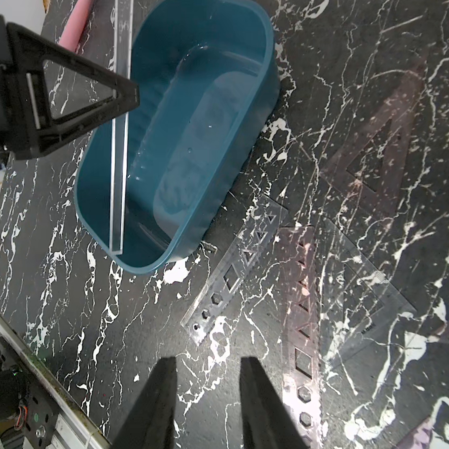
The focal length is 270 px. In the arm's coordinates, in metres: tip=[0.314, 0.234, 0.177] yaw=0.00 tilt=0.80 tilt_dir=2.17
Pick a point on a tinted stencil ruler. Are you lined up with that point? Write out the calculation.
Tinted stencil ruler: pixel (302, 326)
Spot straight below the gripper: (312, 309)
Error right in the picture ≈ -0.009 m
Error up in the picture ≈ -0.015 m
Picture right, in the arm's axes = (cos(yaw), sin(yaw)) = (cos(0.00), sin(0.00)) = (1.000, 0.000)
Picture up, in the arm's axes = (-sin(yaw), cos(yaw)) = (0.000, 1.000)
Move = error right × picture right + error up × picture up = -0.009 × (1.000, 0.000) + (-0.015) × (0.000, 1.000) = (-0.009, -0.015) m
Goal = tip + move = (0.314, 0.234) + (-0.009, -0.015) = (0.305, 0.219) m
Distance to move = √((-0.009)² + (-0.015)²) = 0.017 m
Lined up (within 0.02 m)? 0.017 < 0.02, so yes
